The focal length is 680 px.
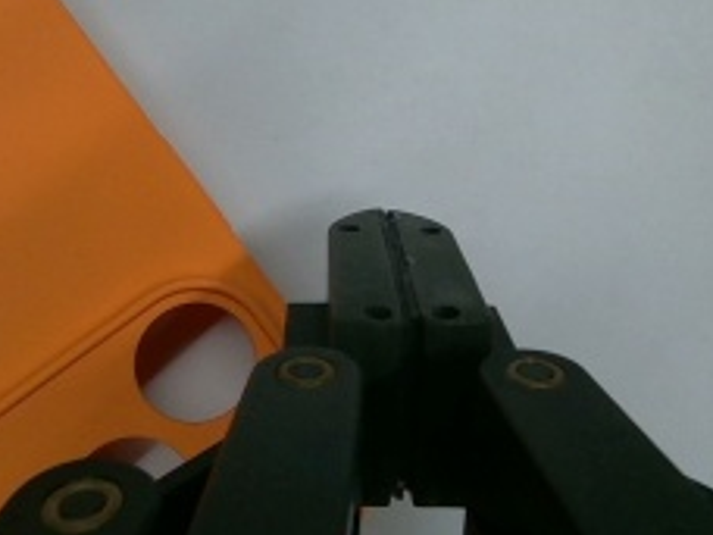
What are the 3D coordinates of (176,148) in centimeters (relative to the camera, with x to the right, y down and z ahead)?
(-3.0, -2.0, 11.3)

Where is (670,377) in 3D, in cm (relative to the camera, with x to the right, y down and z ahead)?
(6.3, 2.2, 13.7)

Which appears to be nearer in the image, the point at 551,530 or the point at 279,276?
the point at 551,530

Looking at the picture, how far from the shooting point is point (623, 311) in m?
0.135

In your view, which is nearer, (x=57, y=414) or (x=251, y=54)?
(x=57, y=414)

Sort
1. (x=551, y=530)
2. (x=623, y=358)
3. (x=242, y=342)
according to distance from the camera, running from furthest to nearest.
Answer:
1. (x=623, y=358)
2. (x=242, y=342)
3. (x=551, y=530)

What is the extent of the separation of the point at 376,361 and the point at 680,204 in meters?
0.093

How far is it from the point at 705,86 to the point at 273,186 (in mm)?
96

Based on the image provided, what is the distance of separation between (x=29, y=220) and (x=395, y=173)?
62 millimetres

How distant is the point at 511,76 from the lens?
0.435ft

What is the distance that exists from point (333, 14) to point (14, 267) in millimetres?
70

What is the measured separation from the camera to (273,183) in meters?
0.117

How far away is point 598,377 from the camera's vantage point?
0.432ft

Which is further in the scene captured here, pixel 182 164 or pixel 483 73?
pixel 483 73

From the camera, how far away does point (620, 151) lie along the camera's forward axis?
138 millimetres

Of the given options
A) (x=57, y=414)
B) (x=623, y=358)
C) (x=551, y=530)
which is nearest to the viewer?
(x=551, y=530)

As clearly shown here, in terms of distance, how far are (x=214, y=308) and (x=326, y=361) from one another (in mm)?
35

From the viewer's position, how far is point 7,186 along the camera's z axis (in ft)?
0.311

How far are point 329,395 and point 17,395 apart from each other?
4.9cm

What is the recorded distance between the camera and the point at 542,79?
0.135m

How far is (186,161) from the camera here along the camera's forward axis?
0.114m

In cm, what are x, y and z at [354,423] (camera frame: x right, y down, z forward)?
(0.0, 1.5, 6.4)

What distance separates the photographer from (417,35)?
0.420 feet
